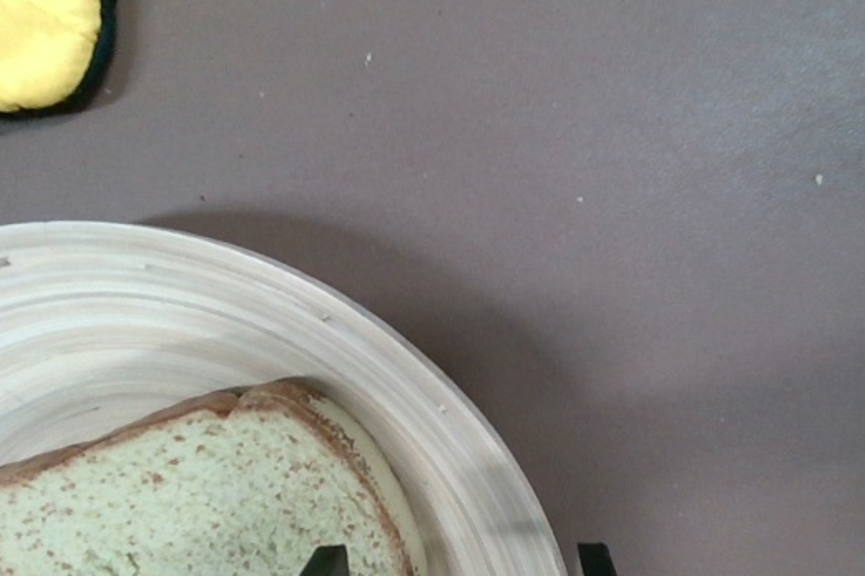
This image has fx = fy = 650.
Operator: If you stood in front of the camera facing into its lens, which hand would be on the side of the plate at (103, 324): left or right?
Robot: Right.
Operator: A person stands in front of the camera, facing it. Which of their hands, left or right, is farther from the plate at (103, 324)?
Robot: Left.
